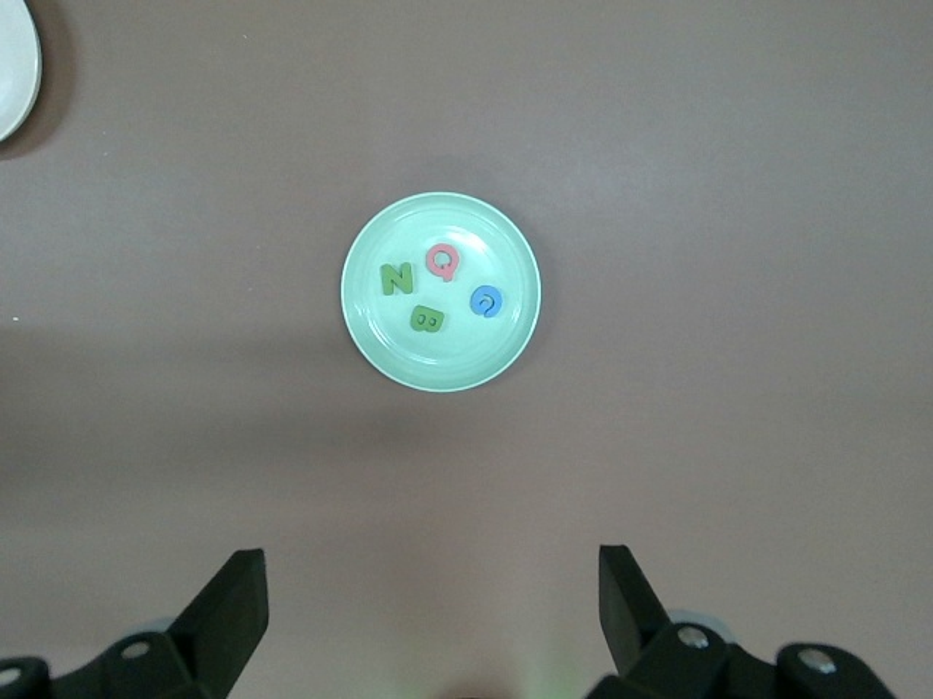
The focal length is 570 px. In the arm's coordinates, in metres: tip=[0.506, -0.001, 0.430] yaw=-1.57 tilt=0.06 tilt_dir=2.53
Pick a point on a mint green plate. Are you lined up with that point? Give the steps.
Mint green plate: pixel (376, 342)
Spot straight below the gripper: (469, 341)
Gap right in the picture ≈ -0.095 m
Gap up in the picture ≈ 0.000 m
Picture right, in the arm's axes = (cos(yaw), sin(yaw)) = (cos(-1.57), sin(-1.57)) = (0.001, -1.000)
Picture up, in the arm's axes = (-sin(yaw), cos(yaw)) = (1.000, 0.001)
Move = gap right × picture right + gap up × picture up = -0.095 × (0.001, -1.000) + 0.000 × (1.000, 0.001) = (0.000, 0.095) m
Goal = tip + move = (0.506, -0.001) + (0.000, 0.095) = (0.506, 0.094) m
Distance to move = √(0.000² + 0.095²) = 0.095 m
Lined up (within 0.02 m)? 0.095 ≥ 0.02, so no
